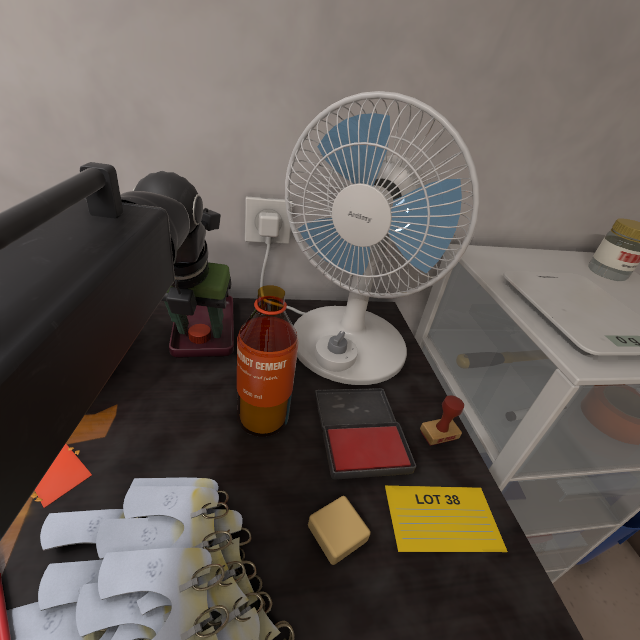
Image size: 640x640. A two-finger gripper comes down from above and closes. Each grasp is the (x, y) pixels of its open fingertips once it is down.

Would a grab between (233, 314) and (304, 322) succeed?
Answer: Yes

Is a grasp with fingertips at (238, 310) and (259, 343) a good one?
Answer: No

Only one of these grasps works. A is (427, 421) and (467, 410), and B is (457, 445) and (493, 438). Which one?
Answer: A

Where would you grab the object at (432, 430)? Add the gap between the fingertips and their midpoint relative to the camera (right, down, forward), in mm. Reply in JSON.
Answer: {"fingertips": [[432, 416], [463, 415]], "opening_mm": 48, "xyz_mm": [176, 132, 525]}

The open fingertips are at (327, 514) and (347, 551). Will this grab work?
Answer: No

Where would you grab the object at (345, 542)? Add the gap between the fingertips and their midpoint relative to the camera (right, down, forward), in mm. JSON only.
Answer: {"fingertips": [[310, 550], [363, 514]], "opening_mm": 74, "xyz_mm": [20, 232, 418]}

